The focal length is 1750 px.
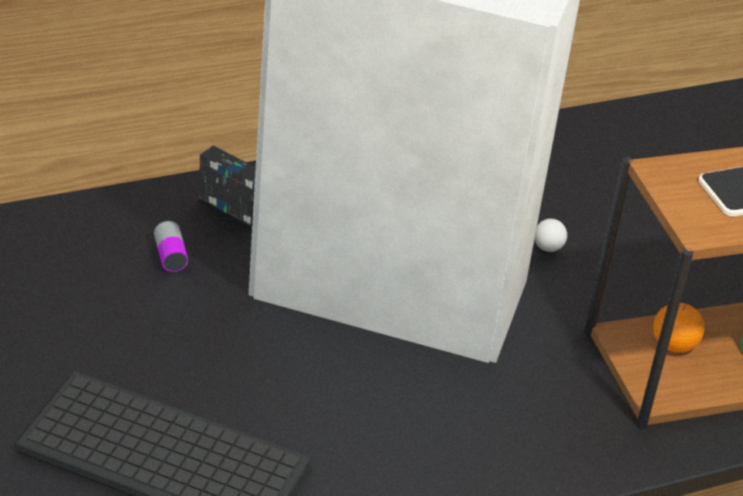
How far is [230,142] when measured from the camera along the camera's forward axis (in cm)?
395.7

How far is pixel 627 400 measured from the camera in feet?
6.850

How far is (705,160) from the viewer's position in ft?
6.616

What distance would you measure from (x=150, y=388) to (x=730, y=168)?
28.25 inches

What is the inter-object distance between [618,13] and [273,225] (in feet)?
8.611

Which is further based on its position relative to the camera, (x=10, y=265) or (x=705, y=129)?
(x=705, y=129)

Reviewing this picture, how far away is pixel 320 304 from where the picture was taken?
2.142 meters

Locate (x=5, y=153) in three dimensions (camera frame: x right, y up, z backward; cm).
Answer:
(-80.7, 20.8, -385.5)

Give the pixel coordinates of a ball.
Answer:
[550,235]

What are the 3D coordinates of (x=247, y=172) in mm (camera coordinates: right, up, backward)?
(-160, 97, -2244)

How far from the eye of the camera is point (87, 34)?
167.08 inches

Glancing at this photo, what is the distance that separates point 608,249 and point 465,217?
200 millimetres

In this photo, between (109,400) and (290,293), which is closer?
(109,400)

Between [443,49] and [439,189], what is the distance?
0.185 m

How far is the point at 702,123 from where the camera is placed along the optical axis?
2.548 metres

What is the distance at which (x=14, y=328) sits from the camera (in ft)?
6.862

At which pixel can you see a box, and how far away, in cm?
(227, 184), 226.1 cm

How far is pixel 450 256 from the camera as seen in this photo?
2.034 metres

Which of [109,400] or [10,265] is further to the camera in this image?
[10,265]
